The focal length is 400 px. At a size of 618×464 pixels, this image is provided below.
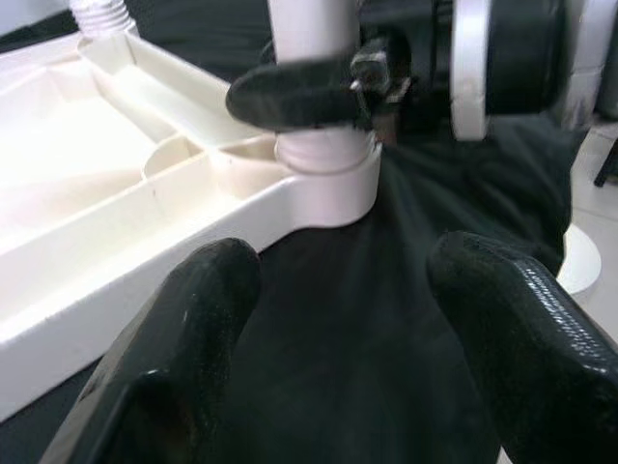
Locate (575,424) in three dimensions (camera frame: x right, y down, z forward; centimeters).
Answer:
(3.8, 2.8, 5.5)

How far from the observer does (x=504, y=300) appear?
0.224 feet

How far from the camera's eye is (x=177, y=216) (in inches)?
8.00

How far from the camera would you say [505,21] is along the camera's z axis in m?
0.120

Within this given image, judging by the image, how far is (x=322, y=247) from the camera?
0.650 feet

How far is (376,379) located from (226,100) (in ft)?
0.420

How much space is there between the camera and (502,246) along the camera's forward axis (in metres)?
0.081

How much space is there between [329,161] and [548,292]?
0.128 metres

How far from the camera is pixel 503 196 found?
21.0 cm

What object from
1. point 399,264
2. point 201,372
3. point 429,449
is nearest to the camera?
point 201,372

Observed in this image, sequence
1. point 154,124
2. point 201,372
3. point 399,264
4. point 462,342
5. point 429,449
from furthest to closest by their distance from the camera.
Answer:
1. point 154,124
2. point 399,264
3. point 429,449
4. point 462,342
5. point 201,372

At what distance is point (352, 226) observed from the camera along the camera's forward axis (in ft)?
0.677

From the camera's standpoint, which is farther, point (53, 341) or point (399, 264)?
point (399, 264)

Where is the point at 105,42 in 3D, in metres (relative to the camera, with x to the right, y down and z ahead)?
(-0.193, -0.176, 0.362)

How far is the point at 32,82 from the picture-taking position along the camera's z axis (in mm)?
323

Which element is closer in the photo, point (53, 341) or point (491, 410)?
point (491, 410)

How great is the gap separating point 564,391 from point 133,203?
18.8 centimetres

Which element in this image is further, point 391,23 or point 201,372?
point 391,23

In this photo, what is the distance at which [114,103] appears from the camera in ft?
1.033

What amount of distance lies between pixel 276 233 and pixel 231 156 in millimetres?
46

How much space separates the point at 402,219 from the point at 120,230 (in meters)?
0.142

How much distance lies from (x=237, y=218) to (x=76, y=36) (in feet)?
1.085

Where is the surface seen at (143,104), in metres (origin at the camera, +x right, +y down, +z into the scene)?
(-0.118, -0.087, 0.270)
